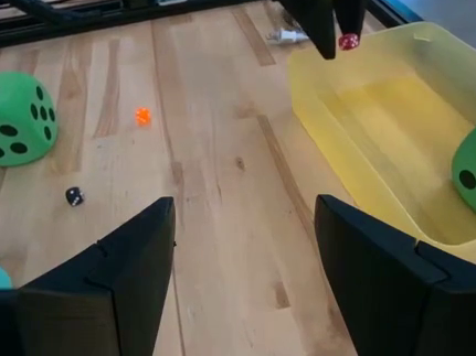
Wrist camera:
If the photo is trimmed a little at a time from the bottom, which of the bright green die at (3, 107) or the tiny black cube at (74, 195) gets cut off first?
the tiny black cube
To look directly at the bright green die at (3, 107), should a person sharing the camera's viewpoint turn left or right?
left
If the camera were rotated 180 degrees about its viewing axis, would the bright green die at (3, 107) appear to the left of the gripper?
no
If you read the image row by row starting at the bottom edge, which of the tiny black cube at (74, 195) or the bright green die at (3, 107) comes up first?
the tiny black cube
